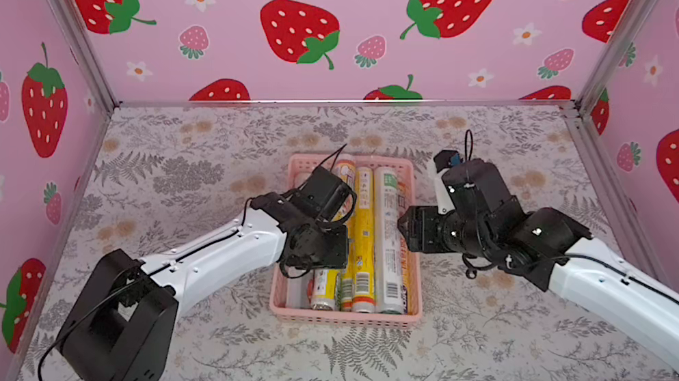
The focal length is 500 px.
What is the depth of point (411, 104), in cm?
124.8
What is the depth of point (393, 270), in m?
0.872
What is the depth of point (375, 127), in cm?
119.7
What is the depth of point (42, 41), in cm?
99.0
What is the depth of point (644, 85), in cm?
104.0
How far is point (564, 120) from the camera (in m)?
1.217
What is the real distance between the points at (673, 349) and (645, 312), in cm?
3.7
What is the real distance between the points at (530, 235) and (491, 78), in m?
0.760
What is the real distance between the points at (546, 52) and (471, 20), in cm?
21.3
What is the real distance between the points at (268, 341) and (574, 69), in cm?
93.6
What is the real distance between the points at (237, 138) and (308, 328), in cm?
48.0
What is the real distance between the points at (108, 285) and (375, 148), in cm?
77.0
